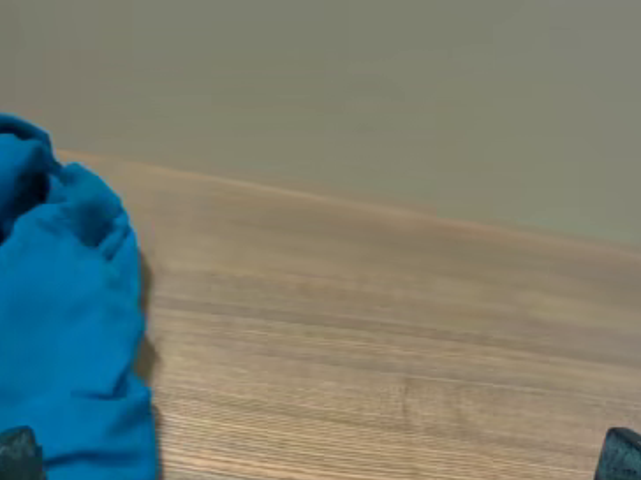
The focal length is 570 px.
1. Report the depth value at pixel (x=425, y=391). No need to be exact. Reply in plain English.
In camera coordinates, pixel (x=425, y=391) has a depth of 38 cm.
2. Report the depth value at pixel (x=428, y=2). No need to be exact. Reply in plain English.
In camera coordinates, pixel (x=428, y=2) has a depth of 53 cm.
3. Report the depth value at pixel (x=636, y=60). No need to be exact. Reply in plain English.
In camera coordinates, pixel (x=636, y=60) has a depth of 55 cm.
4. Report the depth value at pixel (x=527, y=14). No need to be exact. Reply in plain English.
In camera coordinates, pixel (x=527, y=14) has a depth of 54 cm.
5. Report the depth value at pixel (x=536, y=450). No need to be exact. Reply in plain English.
In camera coordinates, pixel (x=536, y=450) has a depth of 35 cm.
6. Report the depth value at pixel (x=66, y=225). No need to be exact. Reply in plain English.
In camera coordinates, pixel (x=66, y=225) has a depth of 36 cm.
